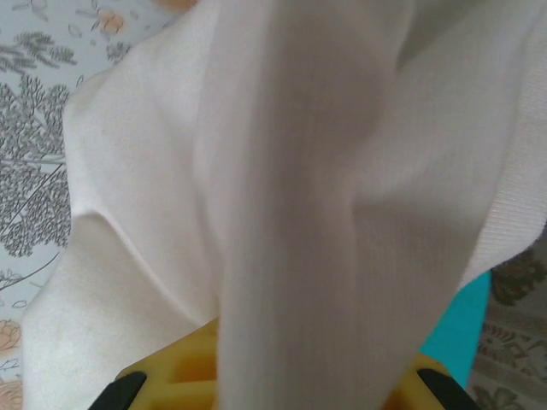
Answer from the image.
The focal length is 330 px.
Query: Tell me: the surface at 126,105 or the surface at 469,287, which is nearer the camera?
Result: The surface at 126,105.
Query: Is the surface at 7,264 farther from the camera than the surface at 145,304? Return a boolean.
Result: True
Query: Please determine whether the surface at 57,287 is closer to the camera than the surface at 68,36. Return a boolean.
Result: True
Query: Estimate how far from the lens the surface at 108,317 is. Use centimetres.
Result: 11 centimetres.
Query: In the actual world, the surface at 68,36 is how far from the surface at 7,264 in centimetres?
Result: 14 centimetres.
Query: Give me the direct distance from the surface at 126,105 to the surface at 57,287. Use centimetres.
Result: 6 centimetres.
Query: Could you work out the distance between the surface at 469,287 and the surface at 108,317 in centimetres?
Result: 23 centimetres.
